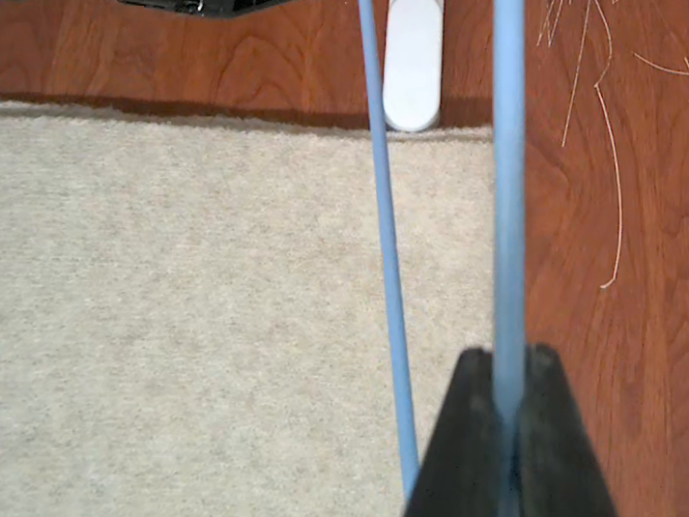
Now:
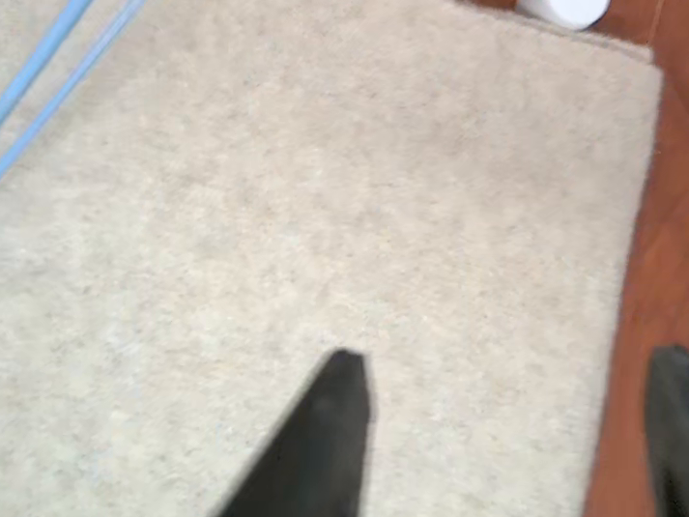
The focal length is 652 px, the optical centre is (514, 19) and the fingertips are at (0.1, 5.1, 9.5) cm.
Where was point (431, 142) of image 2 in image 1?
[319, 255]
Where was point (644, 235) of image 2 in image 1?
[527, 278]
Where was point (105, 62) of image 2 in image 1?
[52, 264]
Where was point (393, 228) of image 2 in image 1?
[299, 333]
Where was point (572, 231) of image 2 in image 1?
[446, 297]
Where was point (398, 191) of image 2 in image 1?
[298, 303]
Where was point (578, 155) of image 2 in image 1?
[441, 233]
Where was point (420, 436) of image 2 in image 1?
[346, 494]
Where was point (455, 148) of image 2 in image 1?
[339, 255]
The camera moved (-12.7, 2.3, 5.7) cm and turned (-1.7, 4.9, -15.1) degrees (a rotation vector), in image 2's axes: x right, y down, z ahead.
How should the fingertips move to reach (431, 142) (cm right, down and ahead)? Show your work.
In image 1: (319, 255)
Lens distortion: small
Corrected for the turn = (319, 255) rotated by (1.7, -4.9, 15.1) degrees = (205, 174)
Disparity in x = 205 - 431 = -226 px
Pixels from centre = 205 - 514 = -309 px
Depth = (focal length * move right - pixels from centre * move ahead) / disparity = (652 * (-12.7) - (-309) * 5.7) / (-226) = (-8280.4 - (-1761.3)) / (-226) = -6519.1 / (-226) = 28.8 cm
Right of the camera: about -3.7 cm
Down from the camera: about 5.1 cm
From the fingertips = (right, down, depth) - fingertips = (-3.7, 5.1, 28.8) - (0.1, 5.1, 9.5) = (-3.8, 0.0, 19.3) cm
Between the fingers? no
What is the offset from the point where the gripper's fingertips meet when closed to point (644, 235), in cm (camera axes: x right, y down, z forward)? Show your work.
In image 1: (527, 278)
Lens distortion: small
Corrected for the turn = (527, 278) rotated by (1.7, -4.9, 15.1) degrees = (407, 245)
Disparity in x = 407 - 644 = -237 px
Pixels from centre = 407 - 514 = -107 px
Depth = (focal length * move right - pixels from centre * move ahead) / disparity = (652 * (-12.7) - (-107) * 5.7) / (-237) = (-8280.4 - (-609.9)) / (-237) = -7670.5 / (-237) = 32.4 cm
Right of the camera: about 6.5 cm
Down from the camera: about 10.0 cm
From the fingertips = (right, down, depth) - fingertips = (6.5, 10.0, 32.4) - (0.1, 5.1, 9.5) = (6.4, 4.9, 22.9) cm
Between the fingers? no
